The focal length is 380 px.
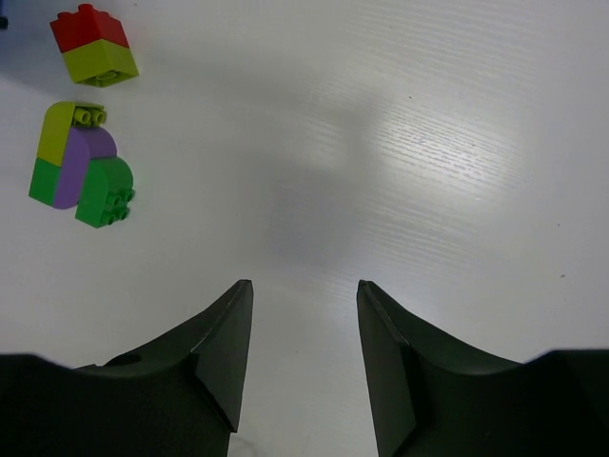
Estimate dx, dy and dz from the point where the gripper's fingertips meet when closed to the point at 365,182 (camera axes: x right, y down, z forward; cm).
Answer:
(4.2, -5.9, 12.4)

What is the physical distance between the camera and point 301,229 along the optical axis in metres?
0.29

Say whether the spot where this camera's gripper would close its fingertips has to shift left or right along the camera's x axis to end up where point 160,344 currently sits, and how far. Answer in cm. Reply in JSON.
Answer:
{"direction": "left", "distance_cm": 3.1}

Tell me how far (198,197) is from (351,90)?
0.458 feet

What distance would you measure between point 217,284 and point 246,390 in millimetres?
104

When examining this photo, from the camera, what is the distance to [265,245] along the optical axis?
0.29 m

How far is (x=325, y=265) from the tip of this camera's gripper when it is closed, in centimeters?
14.5

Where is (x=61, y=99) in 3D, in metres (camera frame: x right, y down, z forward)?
(-0.191, -0.102, 0.283)

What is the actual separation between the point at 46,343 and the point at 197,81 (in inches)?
11.09

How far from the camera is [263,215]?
0.29 meters

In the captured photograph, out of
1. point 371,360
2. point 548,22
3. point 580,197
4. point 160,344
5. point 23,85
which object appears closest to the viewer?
point 160,344

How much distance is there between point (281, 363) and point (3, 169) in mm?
281

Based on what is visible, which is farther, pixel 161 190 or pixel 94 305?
pixel 94 305

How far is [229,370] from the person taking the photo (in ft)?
0.34

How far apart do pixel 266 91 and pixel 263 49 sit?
0.03 m

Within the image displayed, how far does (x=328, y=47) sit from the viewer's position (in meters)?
0.25

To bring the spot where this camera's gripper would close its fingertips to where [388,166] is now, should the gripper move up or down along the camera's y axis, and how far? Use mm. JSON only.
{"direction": "up", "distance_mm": 70}

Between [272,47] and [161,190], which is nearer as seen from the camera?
[272,47]

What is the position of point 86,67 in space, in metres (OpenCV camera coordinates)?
(-0.149, -0.110, 0.245)

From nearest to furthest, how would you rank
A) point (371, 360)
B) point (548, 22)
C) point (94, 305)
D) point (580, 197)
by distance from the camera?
point (371, 360) < point (548, 22) < point (580, 197) < point (94, 305)

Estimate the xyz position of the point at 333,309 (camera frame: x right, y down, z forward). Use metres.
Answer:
(0.018, 0.062, 0.303)

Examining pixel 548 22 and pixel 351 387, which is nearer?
pixel 548 22

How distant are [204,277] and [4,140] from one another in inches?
7.63

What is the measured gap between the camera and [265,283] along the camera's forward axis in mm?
304

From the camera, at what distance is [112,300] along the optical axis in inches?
12.83

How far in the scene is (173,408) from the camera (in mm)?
61

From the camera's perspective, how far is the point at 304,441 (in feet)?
1.12
